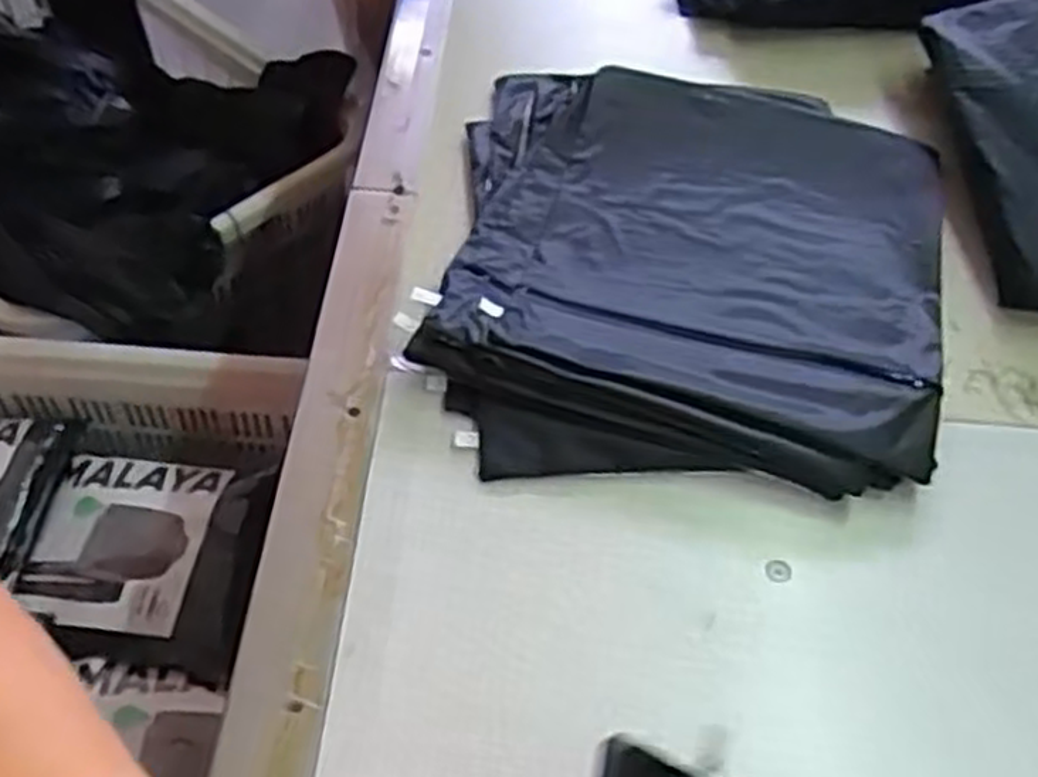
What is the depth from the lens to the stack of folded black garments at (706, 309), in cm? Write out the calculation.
Edges: (474, 189), (941, 340)
True span across the view ≈ 33.8 cm
Apparent span = √((941 − 474)² + (340 − 189)²) = 491 px
Focal length ≈ 1010 px
Depth = focal length × true span ÷ apparent span = 1010 × 33.8 ÷ 491 = 69.5 cm
